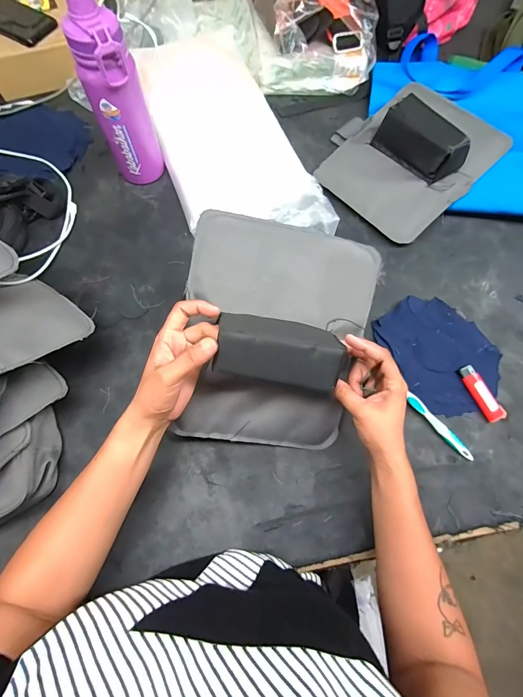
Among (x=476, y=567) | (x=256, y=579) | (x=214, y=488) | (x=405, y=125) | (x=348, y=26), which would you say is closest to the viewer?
(x=256, y=579)

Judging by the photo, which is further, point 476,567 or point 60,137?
point 476,567

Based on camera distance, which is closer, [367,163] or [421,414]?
[421,414]

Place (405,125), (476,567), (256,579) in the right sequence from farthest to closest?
(476,567) > (405,125) > (256,579)

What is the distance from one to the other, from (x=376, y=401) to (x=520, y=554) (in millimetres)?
1241

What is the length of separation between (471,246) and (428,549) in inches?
18.64

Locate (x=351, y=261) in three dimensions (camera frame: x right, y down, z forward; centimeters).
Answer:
(10.7, -10.3, 38.5)

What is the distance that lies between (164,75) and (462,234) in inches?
24.40

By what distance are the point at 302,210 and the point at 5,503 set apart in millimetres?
562

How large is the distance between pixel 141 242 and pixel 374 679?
22.28 inches

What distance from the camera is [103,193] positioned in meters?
0.573

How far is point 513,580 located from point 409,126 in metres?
1.382

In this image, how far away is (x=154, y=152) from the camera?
560mm

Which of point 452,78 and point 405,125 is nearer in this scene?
point 405,125

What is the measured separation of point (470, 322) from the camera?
498 mm

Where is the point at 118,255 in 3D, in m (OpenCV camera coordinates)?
(-0.231, -0.150, 0.527)

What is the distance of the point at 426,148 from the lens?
1.712 ft

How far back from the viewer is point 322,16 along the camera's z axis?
0.598 m

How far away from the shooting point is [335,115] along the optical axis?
65.6 cm

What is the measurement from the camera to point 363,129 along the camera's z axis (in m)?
0.592

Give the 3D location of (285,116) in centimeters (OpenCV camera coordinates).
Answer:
(4.7, -46.0, 64.7)

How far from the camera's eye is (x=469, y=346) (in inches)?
18.74

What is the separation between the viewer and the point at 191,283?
37.0 cm
